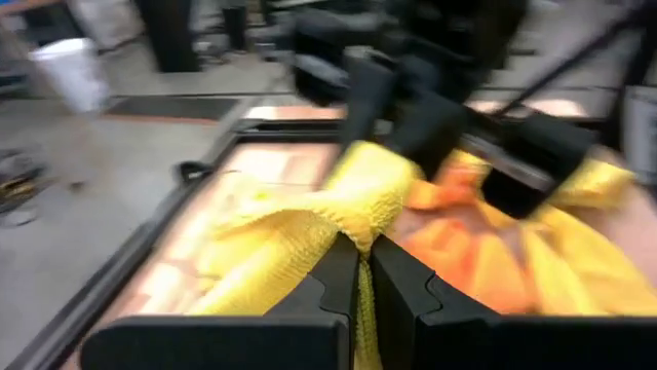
depth from camera for the spot at pixel <143, 125>
In cm, please. around 305.5 cm
What's the z-distance of the spot at pixel <51, 133> from the camera (cm)? around 316.3 cm
how far is it the spot at pixel <51, 133> to the spot at pixel <300, 121>
In cm, please. around 356.2 cm
Give me the range from the camera to the spot at pixel <408, 35>. In cm, please. around 19.1 cm
distance camera the spot at pixel <416, 91>
In cm, please. around 19.0 cm
How far is the spot at pixel <416, 91> located from the spot at pixel <227, 199> (cm)? around 47.5 cm
